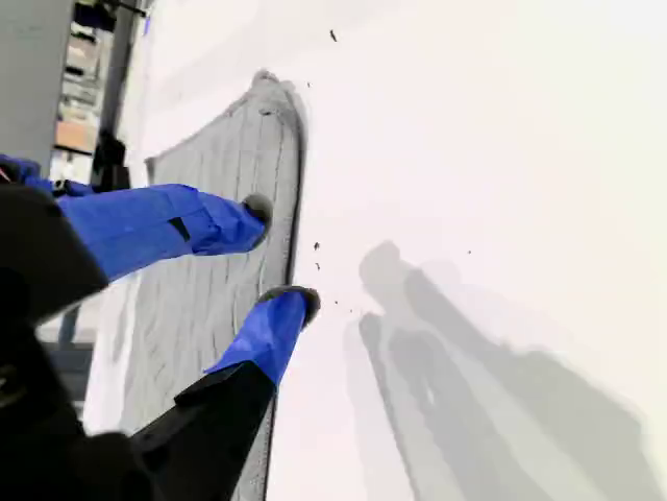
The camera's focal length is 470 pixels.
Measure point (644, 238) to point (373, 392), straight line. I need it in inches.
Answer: Somewhere around 3 inches.
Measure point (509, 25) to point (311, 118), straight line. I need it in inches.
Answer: Somewhere around 4 inches.
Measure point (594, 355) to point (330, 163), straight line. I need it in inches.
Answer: Somewhere around 5 inches.
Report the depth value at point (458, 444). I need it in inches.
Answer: It's 5 inches away.
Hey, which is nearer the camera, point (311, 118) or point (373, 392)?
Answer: Point (373, 392) is in front.
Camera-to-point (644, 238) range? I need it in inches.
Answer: 4 inches.
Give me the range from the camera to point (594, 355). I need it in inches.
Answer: I'd estimate 4 inches.
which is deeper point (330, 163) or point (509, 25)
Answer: The more distant is point (330, 163).
